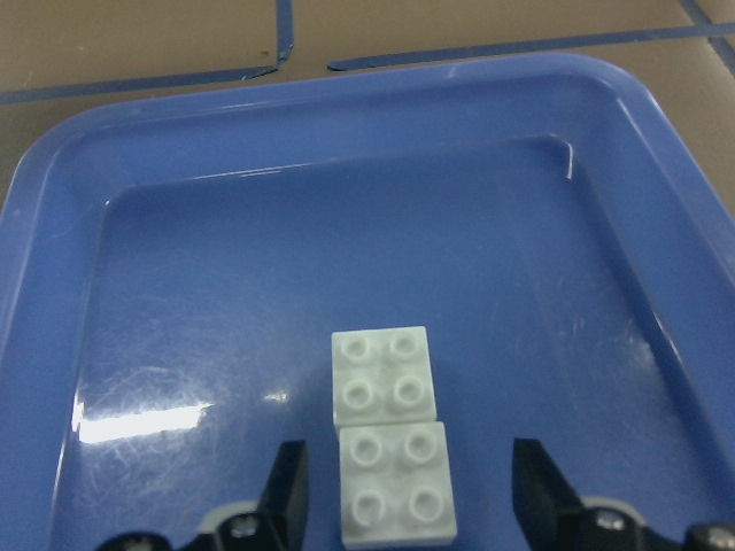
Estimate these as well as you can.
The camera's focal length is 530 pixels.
Question: Is the tray at pixel (513, 206) located on the left relative to the gripper in this image?
A) No
B) Yes
Answer: A

Question: Would the hand remain short of the tray at pixel (513, 206) following a 0.047 metres forward move along its axis?
A) Yes
B) No
Answer: A

Question: For the tray at pixel (513, 206), give the up-or-down offset from the gripper's boresight in the wrist image.
A) 0.082 metres down
B) 0.082 metres up
Answer: B

